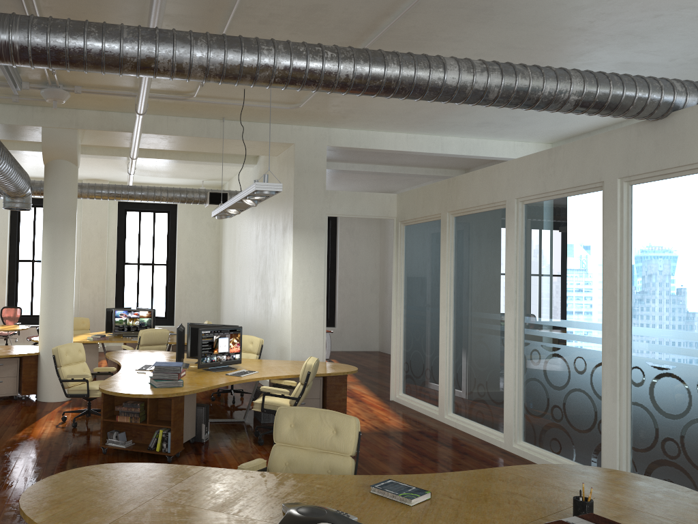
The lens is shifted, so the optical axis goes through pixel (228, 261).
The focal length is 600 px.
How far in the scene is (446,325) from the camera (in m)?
8.45

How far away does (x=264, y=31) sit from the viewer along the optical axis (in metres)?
6.11

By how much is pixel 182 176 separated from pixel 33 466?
9.73 metres

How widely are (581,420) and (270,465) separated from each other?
372cm

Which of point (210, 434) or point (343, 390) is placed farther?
point (343, 390)

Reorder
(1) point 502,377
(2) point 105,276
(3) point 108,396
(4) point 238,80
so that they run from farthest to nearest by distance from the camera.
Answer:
(2) point 105,276
(1) point 502,377
(3) point 108,396
(4) point 238,80

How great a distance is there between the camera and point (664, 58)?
658 cm

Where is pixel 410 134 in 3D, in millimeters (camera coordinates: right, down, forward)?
(3041, -2127, 10114)

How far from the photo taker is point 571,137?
1012 cm

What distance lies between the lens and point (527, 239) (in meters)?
6.95

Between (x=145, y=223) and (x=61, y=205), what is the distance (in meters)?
14.6

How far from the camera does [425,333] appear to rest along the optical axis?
914 cm

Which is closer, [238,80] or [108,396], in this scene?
[238,80]

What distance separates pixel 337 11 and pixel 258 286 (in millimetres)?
6910

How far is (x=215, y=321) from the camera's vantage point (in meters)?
16.4

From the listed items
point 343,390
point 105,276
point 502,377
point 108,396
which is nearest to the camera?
point 108,396

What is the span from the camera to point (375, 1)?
17.7 ft

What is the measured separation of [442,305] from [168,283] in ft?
30.3

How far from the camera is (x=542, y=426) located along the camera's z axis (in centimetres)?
662

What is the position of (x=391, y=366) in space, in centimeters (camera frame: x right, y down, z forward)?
(269, 171, 995)

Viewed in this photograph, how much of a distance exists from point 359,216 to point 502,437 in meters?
4.08

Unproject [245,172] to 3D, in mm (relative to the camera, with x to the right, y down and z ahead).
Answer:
(374, -1995, 13457)
